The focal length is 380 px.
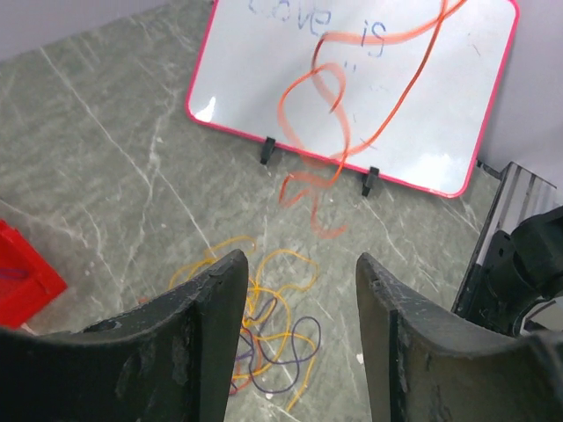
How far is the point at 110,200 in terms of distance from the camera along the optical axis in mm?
472

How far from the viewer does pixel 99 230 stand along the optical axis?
1.466 feet

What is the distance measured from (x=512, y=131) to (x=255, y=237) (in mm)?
502

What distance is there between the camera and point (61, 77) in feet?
1.887

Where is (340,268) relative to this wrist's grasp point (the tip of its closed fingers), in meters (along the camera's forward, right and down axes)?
(0.325, 0.067, 0.054)

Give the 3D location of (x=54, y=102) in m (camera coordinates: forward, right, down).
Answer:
(0.546, -0.309, -0.148)

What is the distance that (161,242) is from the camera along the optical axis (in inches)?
17.78

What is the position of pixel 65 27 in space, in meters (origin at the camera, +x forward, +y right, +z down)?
(0.621, -0.334, -0.286)

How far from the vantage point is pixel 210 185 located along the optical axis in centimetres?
51.2

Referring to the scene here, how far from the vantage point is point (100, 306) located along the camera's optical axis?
15.68 inches

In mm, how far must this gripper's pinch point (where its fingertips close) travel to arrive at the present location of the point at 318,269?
324

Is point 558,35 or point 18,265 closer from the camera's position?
point 18,265

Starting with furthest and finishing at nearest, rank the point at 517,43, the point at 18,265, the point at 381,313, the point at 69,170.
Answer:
the point at 517,43
the point at 69,170
the point at 18,265
the point at 381,313

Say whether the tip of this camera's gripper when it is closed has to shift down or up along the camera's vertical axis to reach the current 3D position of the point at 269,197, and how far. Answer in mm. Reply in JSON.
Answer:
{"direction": "up", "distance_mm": 37}

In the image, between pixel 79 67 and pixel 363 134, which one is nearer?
pixel 363 134

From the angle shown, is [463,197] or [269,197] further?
[463,197]

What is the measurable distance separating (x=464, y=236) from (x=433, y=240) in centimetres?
5.8

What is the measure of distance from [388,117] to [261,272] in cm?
28.1

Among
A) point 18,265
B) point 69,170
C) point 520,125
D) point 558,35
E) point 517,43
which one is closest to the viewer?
point 18,265

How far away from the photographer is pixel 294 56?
1.760 ft

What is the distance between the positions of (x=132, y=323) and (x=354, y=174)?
52.0 cm

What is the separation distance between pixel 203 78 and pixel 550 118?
1.830ft

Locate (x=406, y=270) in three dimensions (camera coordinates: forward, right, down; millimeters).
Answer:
(489, 166, 79)

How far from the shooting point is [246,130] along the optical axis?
0.545 m

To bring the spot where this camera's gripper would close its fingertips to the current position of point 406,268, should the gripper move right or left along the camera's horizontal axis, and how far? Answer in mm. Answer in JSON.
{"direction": "right", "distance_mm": 159}

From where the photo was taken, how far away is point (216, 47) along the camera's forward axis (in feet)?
1.788

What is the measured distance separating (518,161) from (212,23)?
1.890 feet
